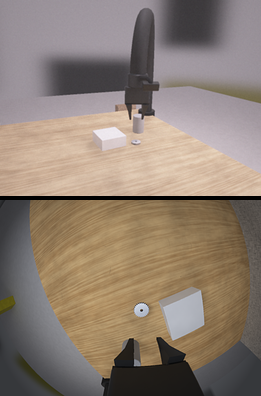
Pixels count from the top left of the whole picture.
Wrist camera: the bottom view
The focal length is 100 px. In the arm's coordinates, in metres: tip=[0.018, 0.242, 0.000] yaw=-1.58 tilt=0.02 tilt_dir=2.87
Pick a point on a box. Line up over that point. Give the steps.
Box: at (183, 312)
Where the gripper would land: (140, 315)
Offset right in the image ≈ 0.087 m
Offset up in the image ≈ 0.022 m
Image right, in the arm's axes = (cos(yaw), sin(yaw)) = (cos(-1.58), sin(-1.58)) = (-0.009, -1.000)
Image up, in the arm's axes = (-sin(yaw), cos(yaw)) = (1.000, -0.009)
Move = offset right * image right + offset up * image up = 0.087 * (-0.009, -1.000) + 0.022 * (1.000, -0.009) = (0.021, -0.087) m
Target = tip + move = (0.018, 0.242) + (0.021, -0.087) = (0.039, 0.155) m
Distance to move = sqrt(0.021^2 + (-0.087)^2) = 0.089 m
Lined up to begin with (within 0.02 m)? 0.089 >= 0.02, so no
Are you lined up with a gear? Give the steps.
Gear: at (140, 307)
Where the gripper would land: (140, 315)
Offset right in the image ≈ -0.001 m
Offset up in the image ≈ 0.024 m
Image right, in the arm's axes = (cos(yaw), sin(yaw)) = (cos(-1.58), sin(-1.58)) = (-0.009, -1.000)
Image up, in the arm's axes = (-sin(yaw), cos(yaw)) = (1.000, -0.009)
Move = offset right * image right + offset up * image up = -0.001 * (-0.009, -1.000) + 0.024 * (1.000, -0.009) = (0.024, 0.001) m
Target = tip + move = (0.018, 0.242) + (0.024, 0.001) = (0.042, 0.243) m
Distance to move = sqrt(0.024^2 + 0.001^2) = 0.024 m
Lined up (within 0.02 m)? 0.024 >= 0.02, so no
